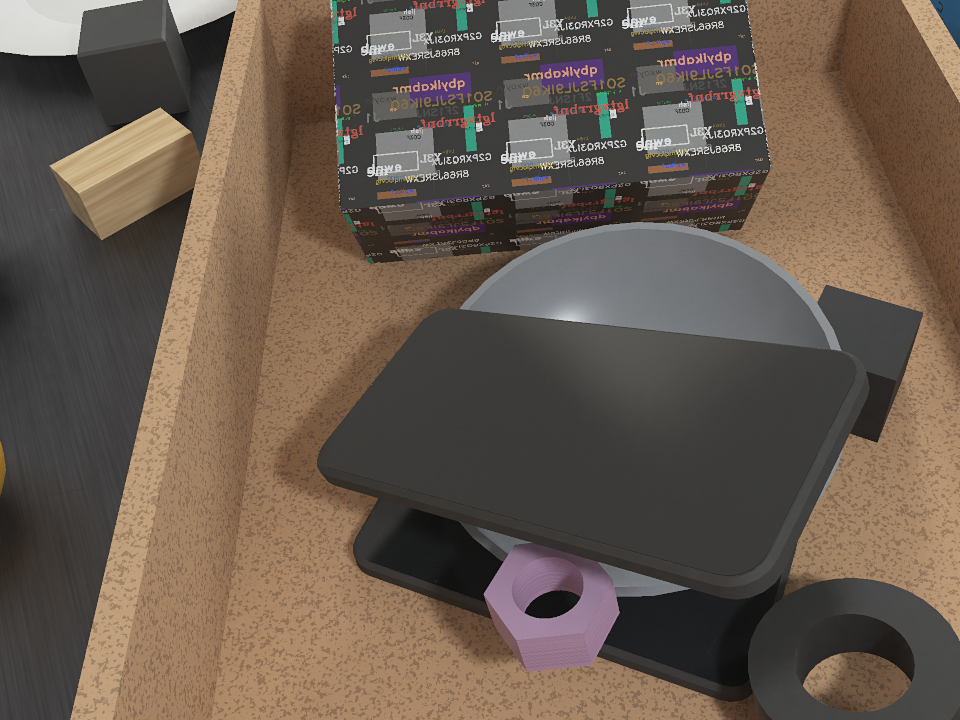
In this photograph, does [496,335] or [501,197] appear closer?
[496,335]

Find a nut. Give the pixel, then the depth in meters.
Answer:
(560,633), 0.287 meters

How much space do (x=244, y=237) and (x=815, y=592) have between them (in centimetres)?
25.5

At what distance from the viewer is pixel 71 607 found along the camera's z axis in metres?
0.373

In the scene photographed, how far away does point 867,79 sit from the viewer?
49.1 centimetres

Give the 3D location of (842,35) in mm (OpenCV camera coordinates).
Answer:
(178, -159, 518)

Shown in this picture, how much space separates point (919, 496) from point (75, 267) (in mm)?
376

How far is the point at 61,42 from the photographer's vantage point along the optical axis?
604 millimetres

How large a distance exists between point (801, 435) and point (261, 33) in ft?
1.101

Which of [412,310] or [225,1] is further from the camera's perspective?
[225,1]

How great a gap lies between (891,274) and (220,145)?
0.913 feet

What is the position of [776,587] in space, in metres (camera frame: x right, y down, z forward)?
(0.095, 0.073, 0.340)

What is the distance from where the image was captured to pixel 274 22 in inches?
19.81

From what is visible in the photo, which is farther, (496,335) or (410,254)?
(410,254)

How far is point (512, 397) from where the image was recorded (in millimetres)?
320

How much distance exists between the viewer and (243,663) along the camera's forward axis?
0.349m

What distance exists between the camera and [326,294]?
461 mm

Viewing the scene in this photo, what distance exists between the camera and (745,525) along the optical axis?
0.250m
